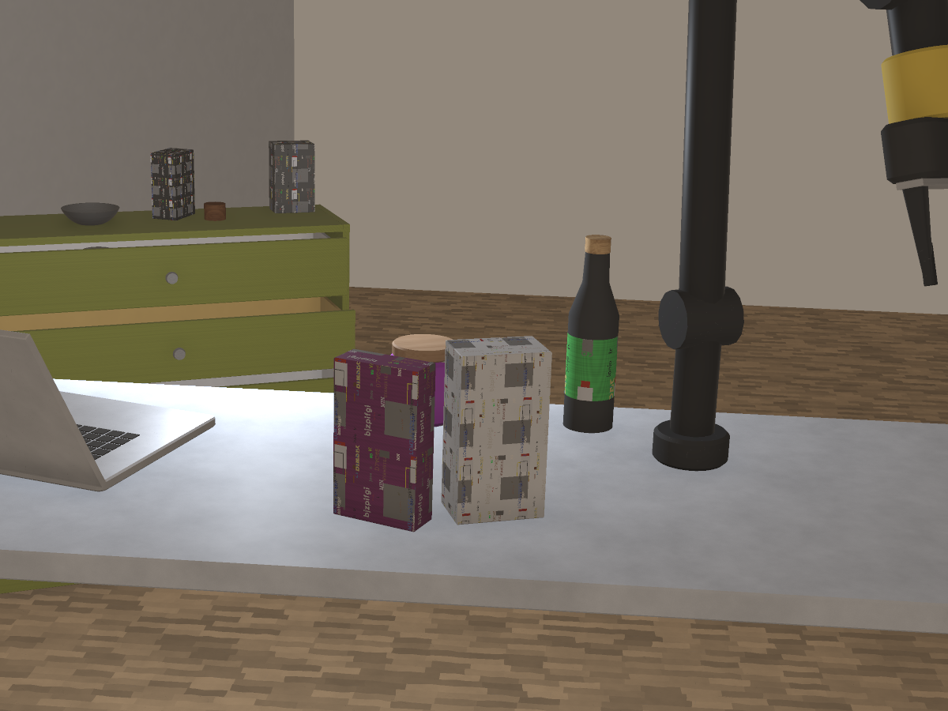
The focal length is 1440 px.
What's the camera depth reading for the bottle at pixel (592, 344)?
[A] 1.69 meters
[B] 2.53 meters
[C] 0.75 meters
[D] 1.13 meters
Answer: A
Give me the depth of the box at pixel (383, 438).
[A] 2.99 meters
[B] 1.41 meters
[C] 2.05 meters
[D] 0.96 meters
Answer: B
Distance from the bottle at pixel (592, 344) to the box at pixel (383, 438)?
[A] 0.37 meters
[B] 1.30 meters
[C] 0.70 meters
Answer: A
Are the camera and the spot at pixel (681, 422) separated by more than 0.95 meters?
[A] No
[B] Yes
Answer: B
Depth reading at the spot at pixel (116, 613)?
[A] 2.14 meters
[B] 1.44 meters
[C] 4.72 meters
[D] 3.18 meters
Answer: D
